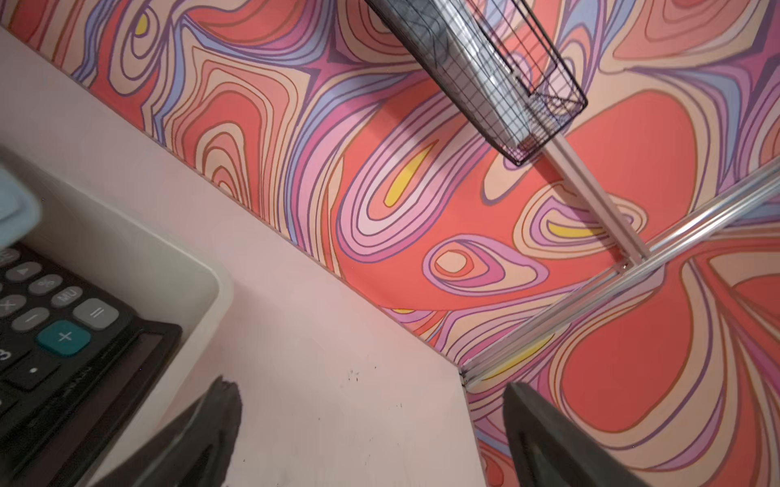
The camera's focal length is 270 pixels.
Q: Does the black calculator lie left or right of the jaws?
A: left
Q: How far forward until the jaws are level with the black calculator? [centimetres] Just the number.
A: 7.6
